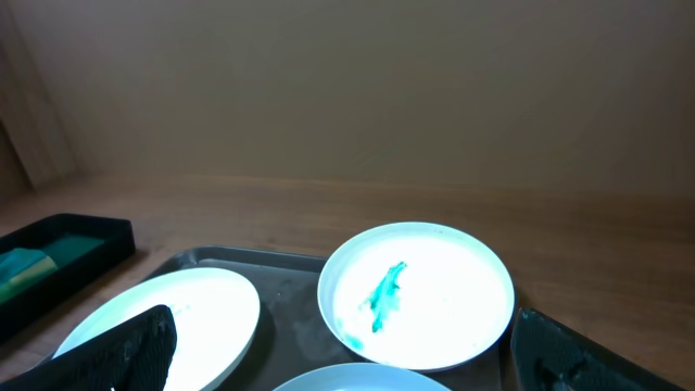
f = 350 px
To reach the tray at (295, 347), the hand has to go left.
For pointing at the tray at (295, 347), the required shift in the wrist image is down.
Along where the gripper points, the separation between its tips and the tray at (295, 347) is 16.2 cm.
